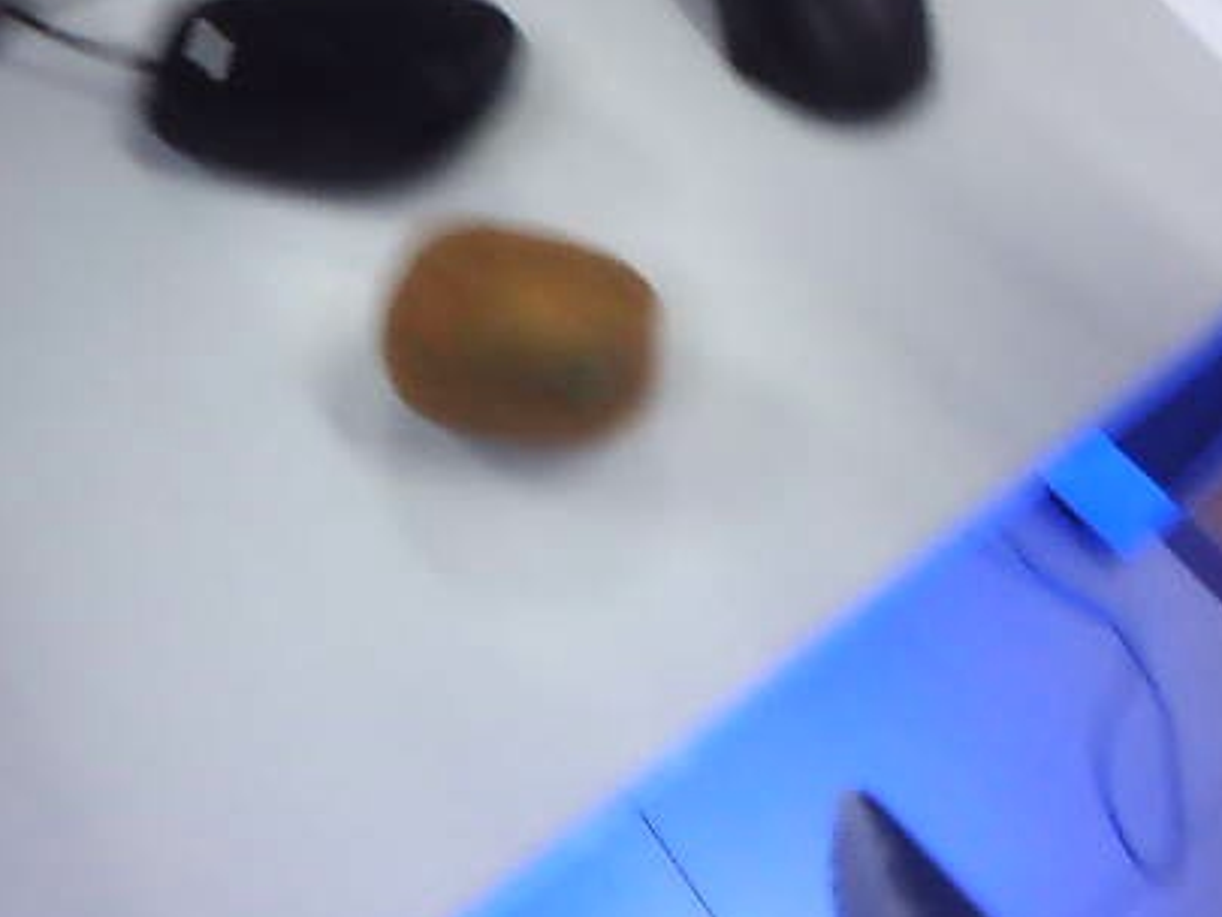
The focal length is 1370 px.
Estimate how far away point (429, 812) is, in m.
0.305
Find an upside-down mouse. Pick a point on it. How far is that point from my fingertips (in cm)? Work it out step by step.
Where the fingertips would meet: at (362, 811), depth ≈ 9.5 cm
Upside-down mouse: at (327, 79), depth ≈ 37.6 cm
Forward = object depth - fingertip depth = 37.6 - 9.5 = 28.1 cm
Right of the fingertips ≈ -3.7 cm
Down from the fingertips ≈ -8.8 cm
Total distance = sqrt(forward^2 + right^2 + down^2) = sqrt(28.1^2 + (-3.7)^2 + (-8.8)^2) = 29.7 cm
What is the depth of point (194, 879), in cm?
29.5
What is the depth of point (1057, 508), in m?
1.175
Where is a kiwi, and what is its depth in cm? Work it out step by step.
Pixel: (523, 333)
Opposite edges: (383, 309), (655, 367)
Apparent span = sqrt((655 - 383)^2 + (367 - 309)^2) = 278 px
Actual span ≈ 6.5 cm
Depth = focal length * actual span / apparent span = 1370 * 6.5 / 278 = 32.0 cm
